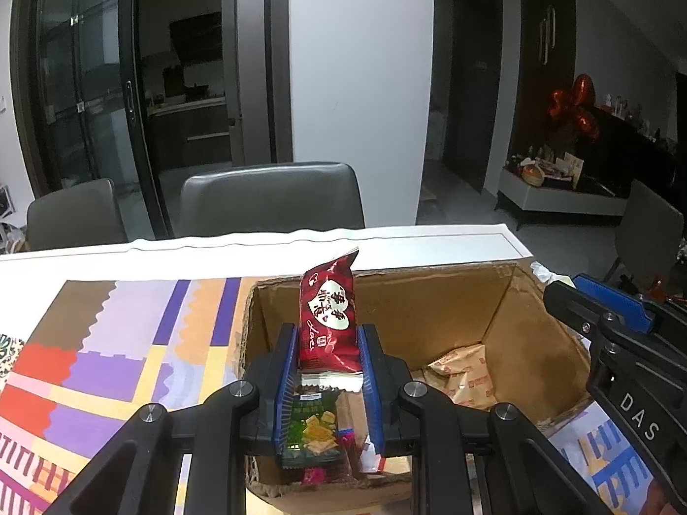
The red snack packet located at <326, 335> is roughly 0.9 in across.
For the red snack packet located at <326, 335> versus the cardboard box located at <425, 312>, closer to the camera is the red snack packet.
